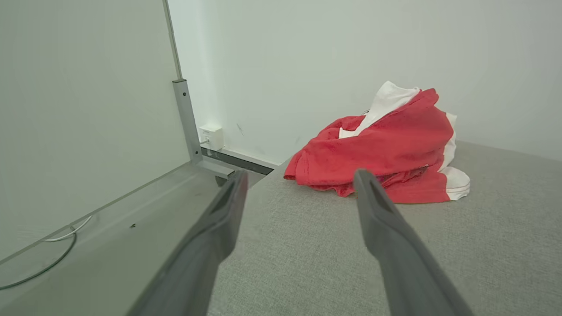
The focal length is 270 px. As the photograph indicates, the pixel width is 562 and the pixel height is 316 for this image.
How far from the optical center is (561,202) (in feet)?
0.924

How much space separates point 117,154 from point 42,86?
0.761ft

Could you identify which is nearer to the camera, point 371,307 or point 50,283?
point 371,307

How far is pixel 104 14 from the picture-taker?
2.238ft

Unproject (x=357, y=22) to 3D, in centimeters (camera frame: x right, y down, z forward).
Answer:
(19.1, -33.9, 65.5)

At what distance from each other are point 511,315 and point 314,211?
0.687 feet

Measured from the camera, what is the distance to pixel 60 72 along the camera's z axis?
0.630 meters

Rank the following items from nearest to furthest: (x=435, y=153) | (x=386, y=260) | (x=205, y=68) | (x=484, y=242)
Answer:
1. (x=386, y=260)
2. (x=484, y=242)
3. (x=435, y=153)
4. (x=205, y=68)

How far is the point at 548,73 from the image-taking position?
0.486m

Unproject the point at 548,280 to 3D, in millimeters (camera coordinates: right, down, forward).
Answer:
(240, 110, 205)

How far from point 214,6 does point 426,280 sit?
98.4cm

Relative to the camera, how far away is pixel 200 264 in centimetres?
7.0

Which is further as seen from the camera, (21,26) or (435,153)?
(21,26)

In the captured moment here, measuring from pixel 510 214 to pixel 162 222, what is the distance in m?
0.867

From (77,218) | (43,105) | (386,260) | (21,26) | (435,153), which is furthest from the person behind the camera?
(77,218)

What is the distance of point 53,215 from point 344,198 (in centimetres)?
73.2

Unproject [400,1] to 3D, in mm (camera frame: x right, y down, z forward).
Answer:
(273, -358, 590)

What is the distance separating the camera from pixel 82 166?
2.304 feet

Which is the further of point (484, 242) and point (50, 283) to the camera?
point (50, 283)

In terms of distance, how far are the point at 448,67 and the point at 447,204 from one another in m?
0.426

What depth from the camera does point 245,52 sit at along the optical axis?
86.6 cm

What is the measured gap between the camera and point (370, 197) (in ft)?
0.293

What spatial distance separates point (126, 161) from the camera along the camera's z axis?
0.794 metres
